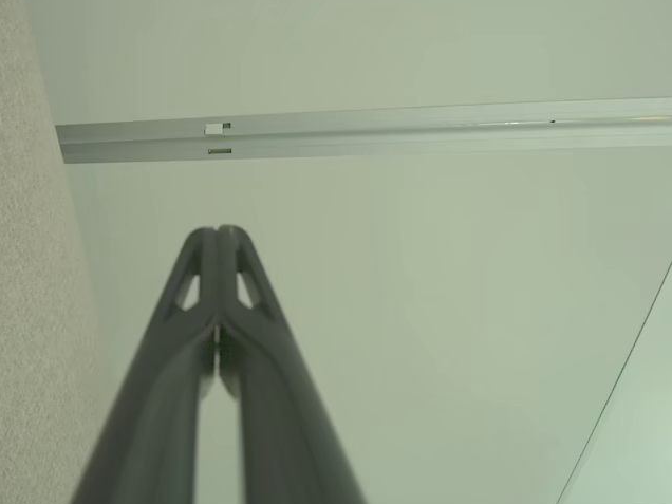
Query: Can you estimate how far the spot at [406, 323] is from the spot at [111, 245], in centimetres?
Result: 52.2 cm
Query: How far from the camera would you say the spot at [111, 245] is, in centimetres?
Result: 79.2 cm
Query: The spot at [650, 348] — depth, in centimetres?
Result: 103.4 cm
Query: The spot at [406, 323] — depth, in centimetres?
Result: 95.7 cm
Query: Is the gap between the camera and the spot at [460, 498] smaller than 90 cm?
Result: no
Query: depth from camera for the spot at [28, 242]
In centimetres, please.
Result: 30.4 cm
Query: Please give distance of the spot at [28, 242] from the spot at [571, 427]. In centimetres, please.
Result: 110.2 cm
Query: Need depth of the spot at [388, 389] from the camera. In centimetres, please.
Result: 104.6 cm
